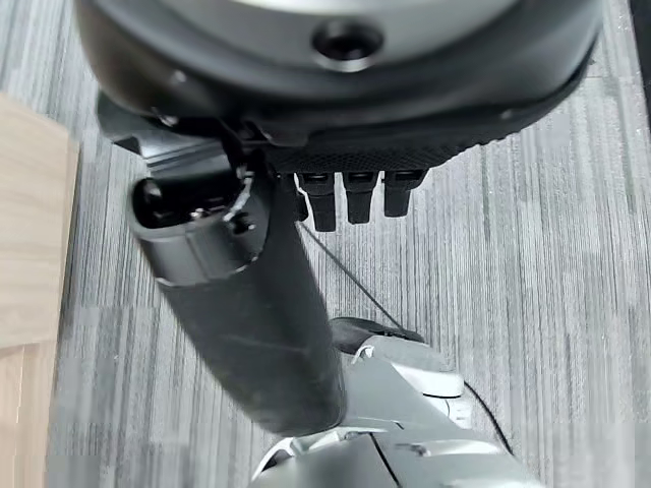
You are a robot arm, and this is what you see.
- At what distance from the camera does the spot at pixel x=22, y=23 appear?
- about 0.654m
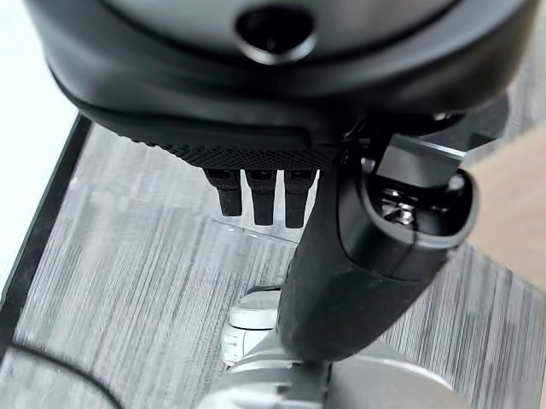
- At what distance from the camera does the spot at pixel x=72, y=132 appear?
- about 0.589m
